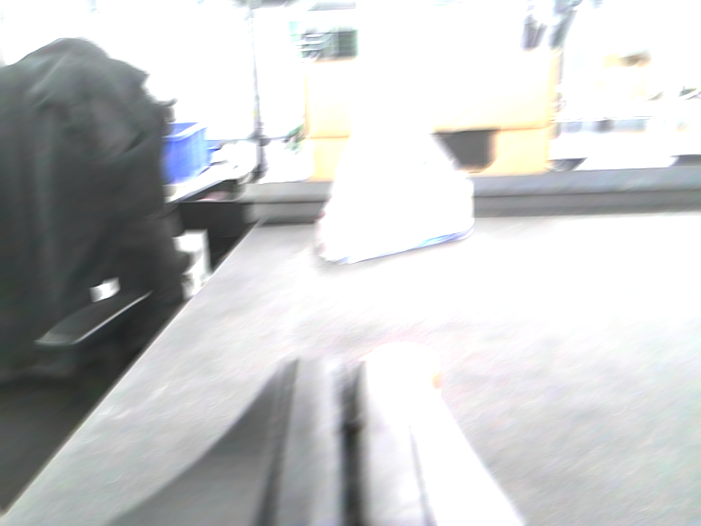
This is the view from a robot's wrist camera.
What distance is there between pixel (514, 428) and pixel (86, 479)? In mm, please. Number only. 292
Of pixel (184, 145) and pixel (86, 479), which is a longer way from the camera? pixel (184, 145)
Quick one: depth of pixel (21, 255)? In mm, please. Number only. 1055
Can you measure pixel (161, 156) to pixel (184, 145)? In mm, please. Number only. 483
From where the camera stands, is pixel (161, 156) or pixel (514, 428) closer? pixel (514, 428)
